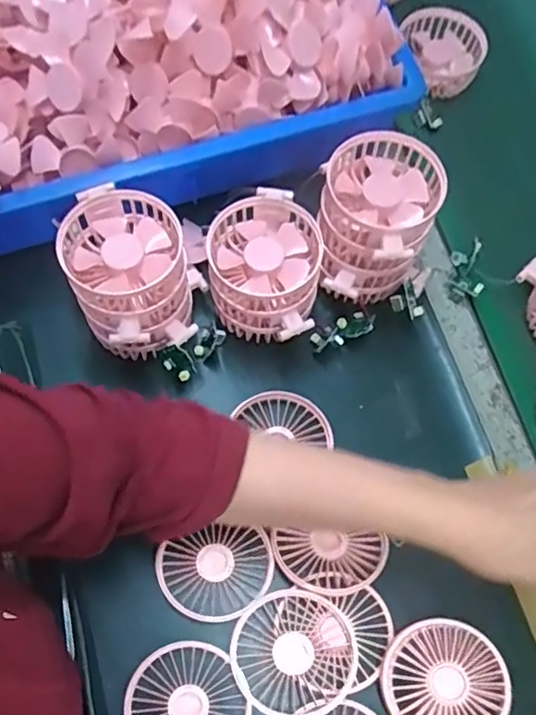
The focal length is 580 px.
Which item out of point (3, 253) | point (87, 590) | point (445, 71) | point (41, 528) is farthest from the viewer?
point (445, 71)

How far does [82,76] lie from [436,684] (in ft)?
1.78

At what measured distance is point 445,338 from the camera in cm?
53.6

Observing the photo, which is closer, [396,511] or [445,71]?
[396,511]

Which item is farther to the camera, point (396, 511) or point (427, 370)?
point (427, 370)

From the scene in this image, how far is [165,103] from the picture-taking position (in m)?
0.53

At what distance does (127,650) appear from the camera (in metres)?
0.40

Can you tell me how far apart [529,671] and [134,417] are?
1.125 ft

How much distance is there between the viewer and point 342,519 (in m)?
0.34

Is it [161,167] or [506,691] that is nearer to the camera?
[506,691]

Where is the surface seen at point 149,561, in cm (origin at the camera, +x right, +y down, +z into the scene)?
(-9.3, 16.2, 42.6)

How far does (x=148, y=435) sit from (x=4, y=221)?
27.2cm

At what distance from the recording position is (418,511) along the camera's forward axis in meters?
0.33

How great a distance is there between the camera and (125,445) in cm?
33.1

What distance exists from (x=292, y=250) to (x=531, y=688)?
380 mm

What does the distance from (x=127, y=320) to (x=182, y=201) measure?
0.588ft

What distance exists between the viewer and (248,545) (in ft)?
1.42

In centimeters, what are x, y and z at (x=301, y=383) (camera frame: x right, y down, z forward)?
(2.9, 2.9, 51.5)

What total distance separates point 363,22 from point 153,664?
0.55 m

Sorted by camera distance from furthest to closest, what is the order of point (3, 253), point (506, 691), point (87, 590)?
point (3, 253)
point (87, 590)
point (506, 691)

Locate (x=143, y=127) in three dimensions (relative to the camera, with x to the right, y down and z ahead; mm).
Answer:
(-106, -183, 538)

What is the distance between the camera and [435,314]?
1.777ft

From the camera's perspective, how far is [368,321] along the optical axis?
512 millimetres
